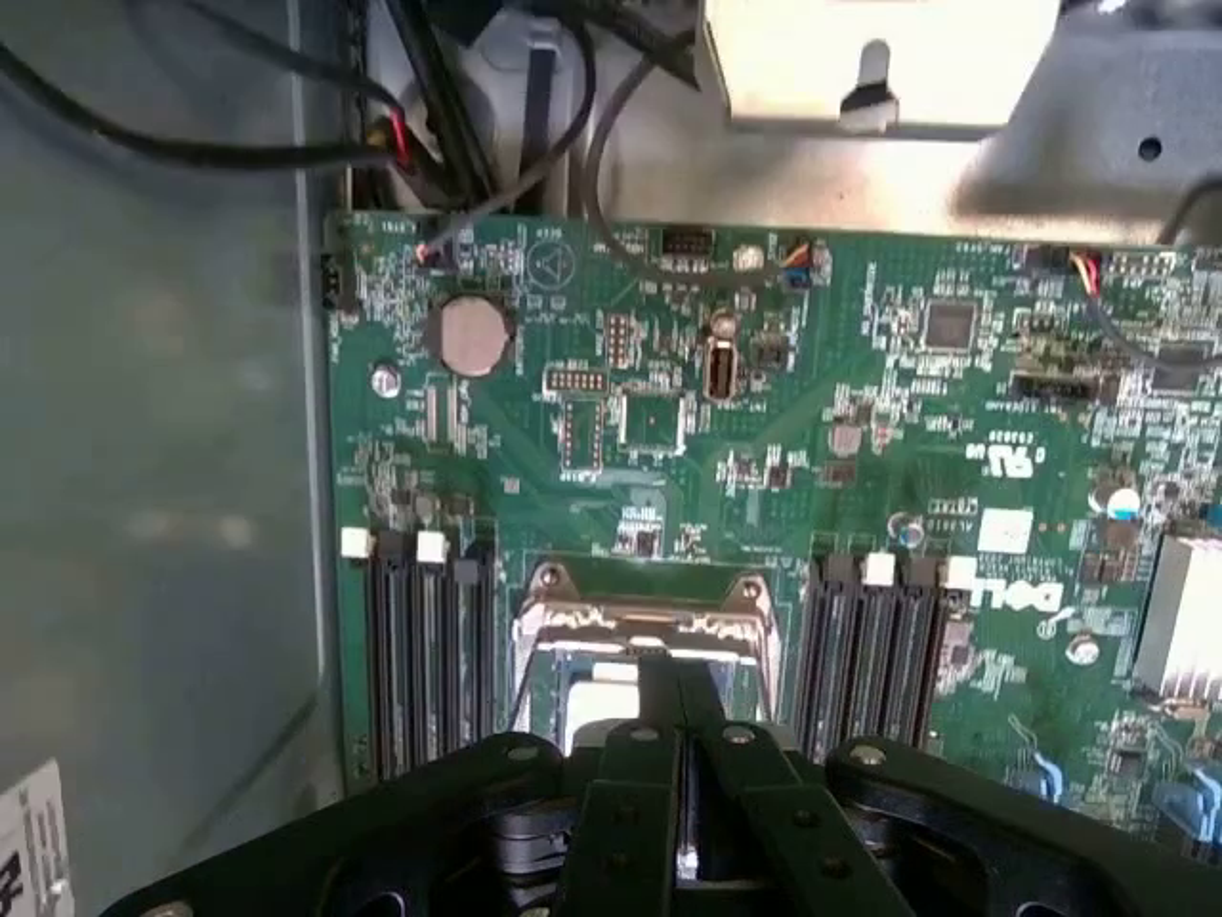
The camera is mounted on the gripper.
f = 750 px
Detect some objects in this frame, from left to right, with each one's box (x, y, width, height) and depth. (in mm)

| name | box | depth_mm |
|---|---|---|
| black cable | [0, 42, 397, 130] | 121 |
| black cable | [176, 0, 231, 117] | 157 |
| green circuit board | [328, 214, 894, 617] | 200 |
| black memory slot | [365, 560, 32, 221] | 212 |
| black memory slot | [403, 564, 34, 204] | 220 |
| black cable | [418, 10, 180, 246] | 167 |
| black memory slot | [435, 556, 29, 199] | 213 |
| black memory slot | [468, 541, 28, 200] | 213 |
| metal bracket | [514, 558, 267, 162] | 209 |
| metal bracket | [699, 0, 359, 138] | 103 |
| black memory slot | [798, 556, 63, 204] | 204 |
| black memory slot | [844, 588, 53, 149] | 205 |
| black memory slot | [909, 592, 40, 155] | 202 |
| black cable | [1086, 294, 136, 79] | 172 |

